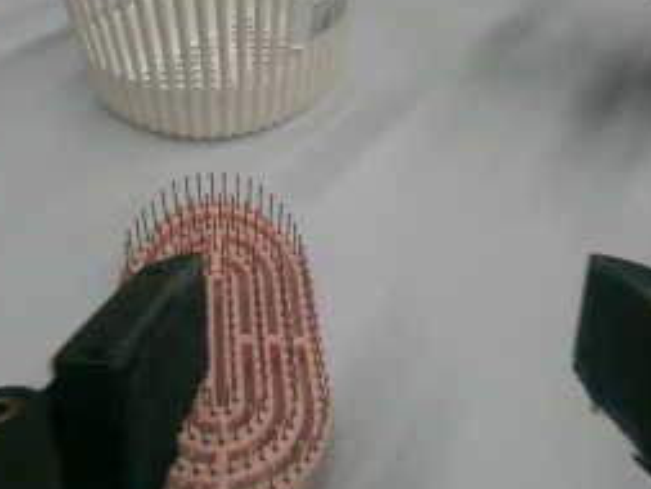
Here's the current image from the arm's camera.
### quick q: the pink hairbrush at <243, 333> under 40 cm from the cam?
yes

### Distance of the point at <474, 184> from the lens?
28.1 cm

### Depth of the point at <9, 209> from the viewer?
24.4 cm

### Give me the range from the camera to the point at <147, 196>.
25.5 cm

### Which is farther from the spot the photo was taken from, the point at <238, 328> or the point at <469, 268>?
the point at <469, 268>

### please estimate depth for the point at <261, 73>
25.5 cm

